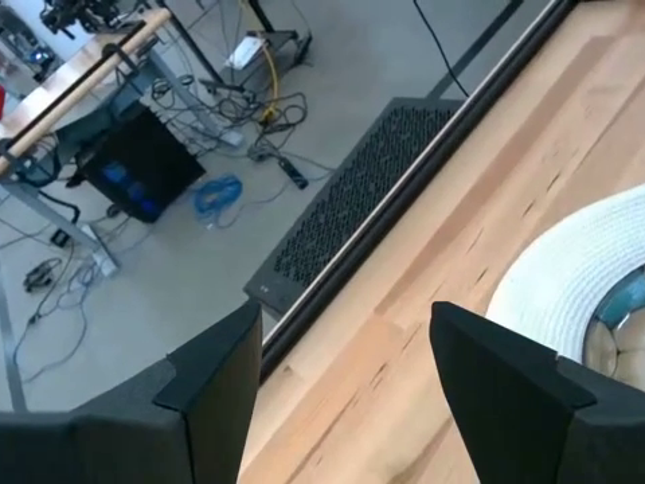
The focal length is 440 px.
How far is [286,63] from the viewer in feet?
9.458

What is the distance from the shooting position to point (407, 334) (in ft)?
1.434

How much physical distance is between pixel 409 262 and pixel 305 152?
1.768 metres

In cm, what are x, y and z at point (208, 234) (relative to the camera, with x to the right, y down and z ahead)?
(-56.3, -3.6, 214.2)

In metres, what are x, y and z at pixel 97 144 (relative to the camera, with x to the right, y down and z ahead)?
(-1.147, -0.496, 2.176)

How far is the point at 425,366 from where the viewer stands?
1.342ft

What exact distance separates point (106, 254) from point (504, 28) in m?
2.377

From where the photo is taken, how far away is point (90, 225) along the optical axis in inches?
111.51

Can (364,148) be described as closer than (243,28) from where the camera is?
Yes

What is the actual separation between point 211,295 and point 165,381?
186.1cm

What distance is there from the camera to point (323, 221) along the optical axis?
0.927m

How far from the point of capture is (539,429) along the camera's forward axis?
0.215 feet

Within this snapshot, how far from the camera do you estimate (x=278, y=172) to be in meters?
2.180

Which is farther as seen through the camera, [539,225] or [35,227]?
[35,227]

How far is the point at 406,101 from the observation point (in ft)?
3.445

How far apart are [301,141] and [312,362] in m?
1.914

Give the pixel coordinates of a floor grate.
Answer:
(372, 202)
